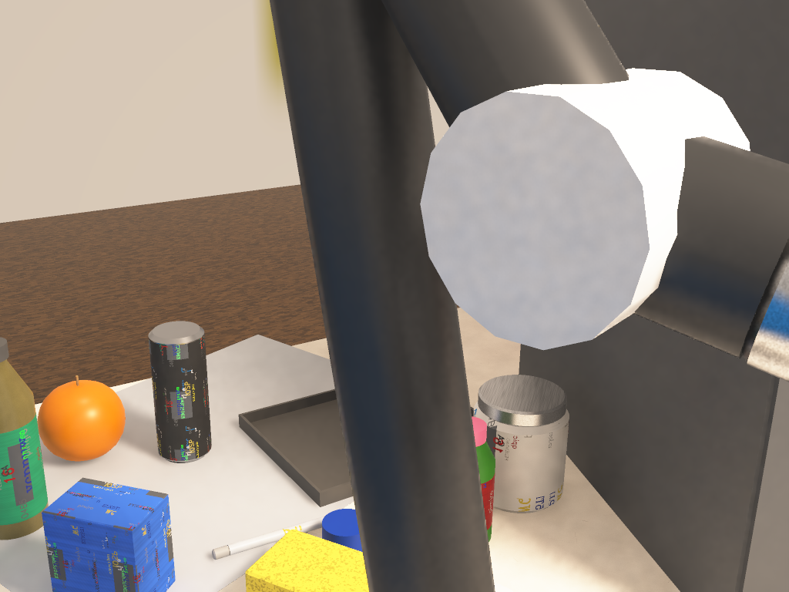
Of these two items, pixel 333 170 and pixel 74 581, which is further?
pixel 74 581

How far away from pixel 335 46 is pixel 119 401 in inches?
23.91

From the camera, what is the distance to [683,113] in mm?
317

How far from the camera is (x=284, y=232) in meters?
4.966

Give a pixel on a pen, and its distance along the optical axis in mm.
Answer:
(264, 539), 780 mm

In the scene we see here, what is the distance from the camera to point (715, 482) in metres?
0.674

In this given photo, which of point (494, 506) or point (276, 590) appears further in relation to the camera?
point (494, 506)

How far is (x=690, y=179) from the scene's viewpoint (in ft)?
0.973

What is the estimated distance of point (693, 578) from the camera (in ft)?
2.338

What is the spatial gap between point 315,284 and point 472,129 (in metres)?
3.887

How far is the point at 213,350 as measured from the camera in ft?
11.369

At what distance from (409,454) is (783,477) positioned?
0.323 m

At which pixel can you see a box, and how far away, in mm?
(109, 539), 673 mm

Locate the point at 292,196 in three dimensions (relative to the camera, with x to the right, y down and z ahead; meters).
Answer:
(-0.638, -0.624, 5.724)

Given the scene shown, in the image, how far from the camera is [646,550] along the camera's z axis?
78.4cm

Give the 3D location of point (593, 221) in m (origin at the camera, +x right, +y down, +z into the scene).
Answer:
(0.063, -0.023, 0.288)

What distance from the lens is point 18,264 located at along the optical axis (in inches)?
172.85

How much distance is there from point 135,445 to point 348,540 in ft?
0.973

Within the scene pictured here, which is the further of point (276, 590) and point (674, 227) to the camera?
point (276, 590)
